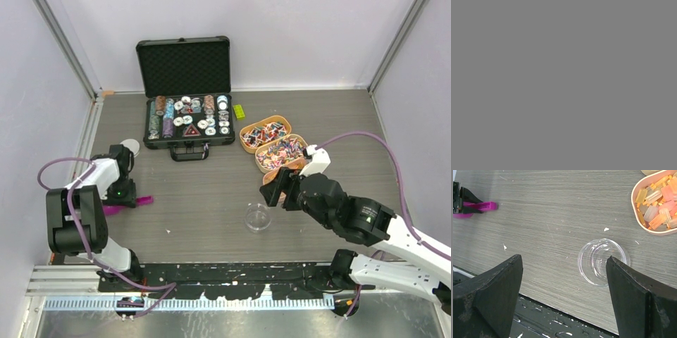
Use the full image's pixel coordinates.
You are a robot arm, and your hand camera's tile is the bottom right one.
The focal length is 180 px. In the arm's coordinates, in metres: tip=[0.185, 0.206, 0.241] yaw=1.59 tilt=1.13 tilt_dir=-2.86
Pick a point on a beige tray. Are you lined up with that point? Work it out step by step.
Beige tray: pixel (670, 233)
Spot straight below the gripper: (623, 268)
Gap right in the picture: about 0.084 m
Gap up in the picture: about 0.055 m
Picture right, in the arm's axes = (cos(yaw), sin(yaw)) = (cos(1.59), sin(1.59)) = (-0.019, 1.000)
Picture up, in the arm's axes = (-sin(yaw), cos(yaw)) = (-1.000, -0.019)
Move = gap right * picture right + gap up * picture up = 0.084 * (-0.019, 1.000) + 0.055 * (-1.000, -0.019) = (-0.057, 0.083) m
Goal = tip + move = (0.185, 0.206) + (-0.057, 0.083) = (0.128, 0.289) m
Length of the move = sqrt((-0.057)^2 + 0.083^2) = 0.101 m
Lined up (within 0.02 m)? 0.101 >= 0.02, so no
